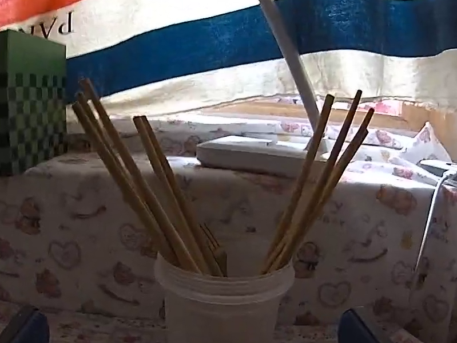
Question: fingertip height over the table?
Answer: 12.6 cm

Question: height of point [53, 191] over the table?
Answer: 12.7 cm

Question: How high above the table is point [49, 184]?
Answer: 13.4 cm

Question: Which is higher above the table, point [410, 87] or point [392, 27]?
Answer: Point [392, 27]

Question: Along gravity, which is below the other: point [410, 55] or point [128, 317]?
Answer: Point [128, 317]

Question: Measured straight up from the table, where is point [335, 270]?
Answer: 6.3 cm

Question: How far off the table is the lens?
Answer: 19.3 cm

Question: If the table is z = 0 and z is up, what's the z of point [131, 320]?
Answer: 0.0 cm

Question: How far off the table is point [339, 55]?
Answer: 25.5 cm

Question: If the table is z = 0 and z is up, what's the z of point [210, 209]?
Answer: 11.6 cm

